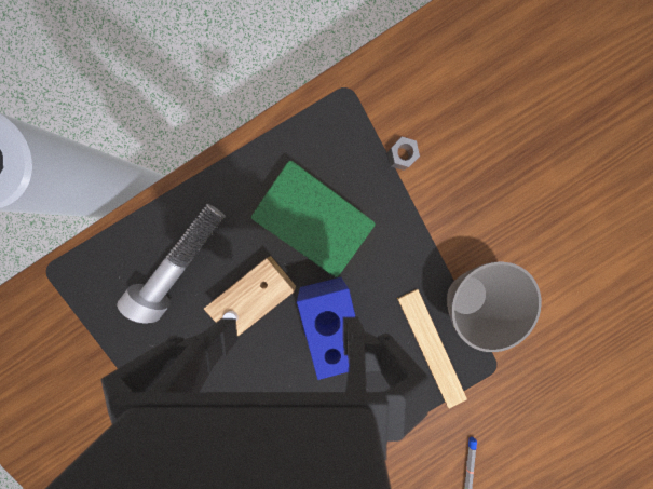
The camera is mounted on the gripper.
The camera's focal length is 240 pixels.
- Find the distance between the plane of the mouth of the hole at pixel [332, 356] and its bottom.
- 1 inch.
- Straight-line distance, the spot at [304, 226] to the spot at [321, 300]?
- 3 inches.
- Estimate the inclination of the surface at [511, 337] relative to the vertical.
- 19 degrees.
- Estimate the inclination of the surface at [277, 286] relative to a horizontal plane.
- 0 degrees.
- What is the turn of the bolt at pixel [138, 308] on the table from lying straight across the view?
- 51 degrees.
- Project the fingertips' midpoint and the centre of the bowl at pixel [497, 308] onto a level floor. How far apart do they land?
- 7 inches.
